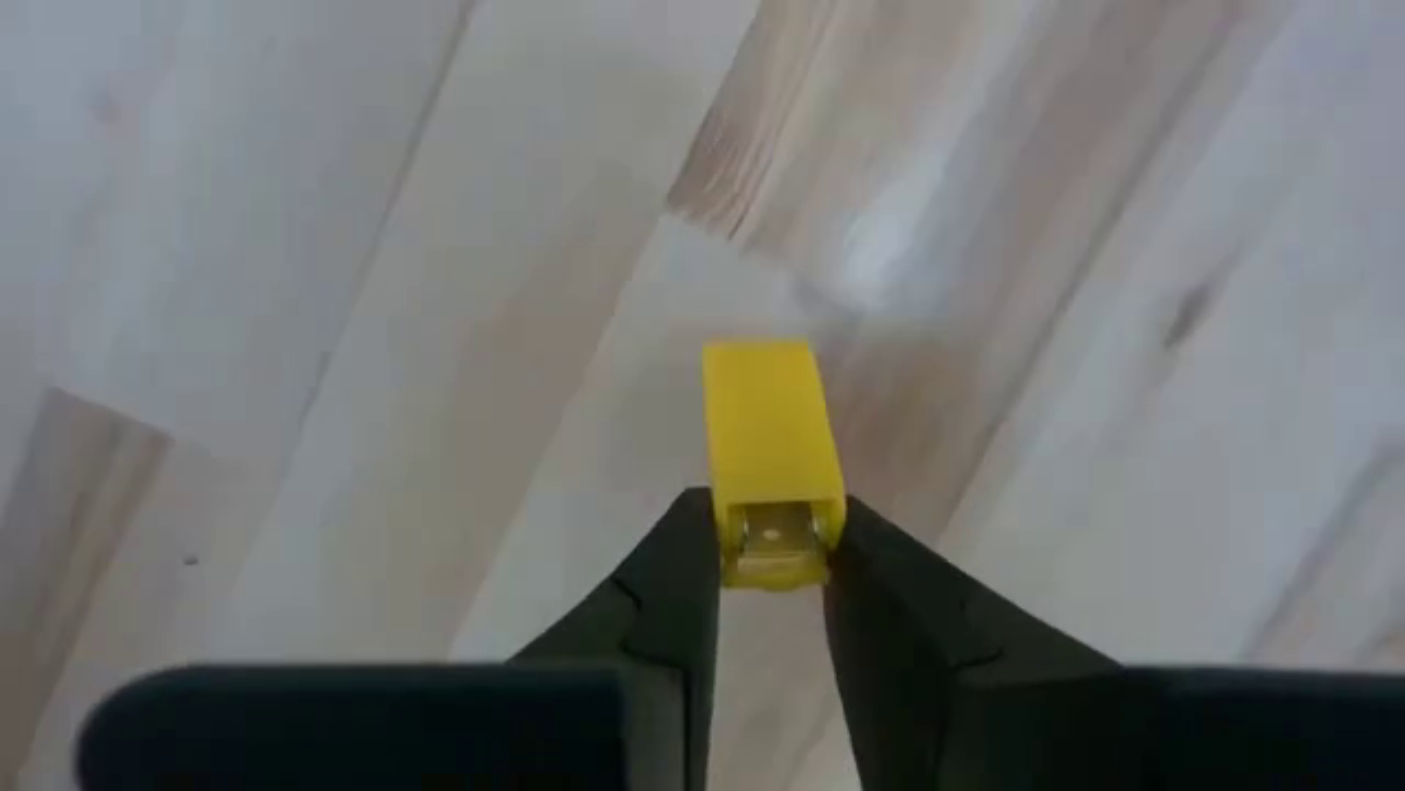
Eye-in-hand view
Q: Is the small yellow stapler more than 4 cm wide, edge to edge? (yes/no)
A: no
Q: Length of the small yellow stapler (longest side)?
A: around 3.9 cm
